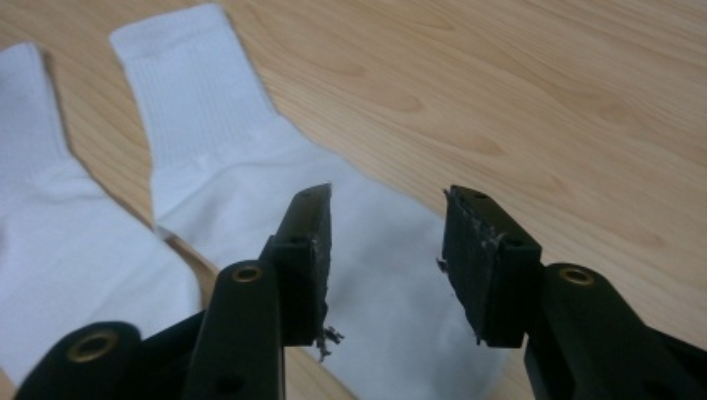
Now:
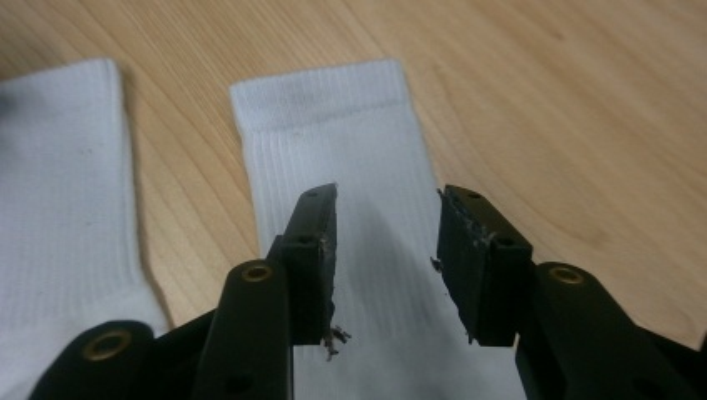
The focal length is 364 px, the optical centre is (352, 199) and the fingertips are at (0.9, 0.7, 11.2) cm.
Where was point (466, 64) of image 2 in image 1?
out of view
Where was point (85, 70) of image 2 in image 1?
[15, 52]
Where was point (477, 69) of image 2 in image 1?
out of view
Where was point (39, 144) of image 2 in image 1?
out of view
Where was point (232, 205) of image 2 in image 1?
[125, 107]
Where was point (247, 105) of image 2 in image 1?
[122, 44]
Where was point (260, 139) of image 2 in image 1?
[135, 64]
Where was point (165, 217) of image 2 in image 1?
[83, 125]
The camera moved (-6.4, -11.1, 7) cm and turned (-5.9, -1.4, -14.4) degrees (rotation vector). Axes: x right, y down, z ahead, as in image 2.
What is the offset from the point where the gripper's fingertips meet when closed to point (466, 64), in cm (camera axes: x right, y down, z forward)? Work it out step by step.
Match in image 1: out of view, so can't triangulate
Depth by eye ≈ 16.2 cm
Right of the camera = (x − centre x) × depth / focal length = (466 − 352) × 16.2 / 364 = 5.1 cm
Down from the camera = (y − centre y) × depth / focal length = (64 − 199) × 16.2 / 364 = -6.0 cm
From the fingertips = (right, down, depth) − fingertips = (5.1, -6.0, 16.2) − (0.9, 0.7, 11.2) = (4.2, -6.7, 5.0) cm
If I closed now, would that point be between the fingertips? no
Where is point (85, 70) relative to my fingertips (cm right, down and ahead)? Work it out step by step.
Match in image 1: (15, 52)
Lens distortion: small
With the camera's turn undone = (15, 52) rotated by (5.9, 1.4, 14.4) degrees = (65, -73)
Parallax in y = -73 − 70 = -143 px
Pixels from centre = -73 − 199 = -272 px
Depth = (focal length × move down − pixels from centre × move ahead) / parallax = (364 × (-11.1) − (-272) × 7) / (-143) = (-4040.4 − (-1904)) / (-143) = -2136.4 / (-143) = 14.9 cm
Right of the camera = (x − centre x) × depth / focal length = (85 − 352) × 14.9 / 364 = -10.9 cm
Down from the camera = (y − centre y) × depth / focal length = (70 − 199) × 14.9 / 364 = -5.3 cm
From the fingertips = (right, down, depth) − fingertips = (-10.9, -5.3, 14.9) − (0.9, 0.7, 11.2) = (-11.8, -6.0, 3.7) cm
If I closed now, would that point be between the fingertips? no
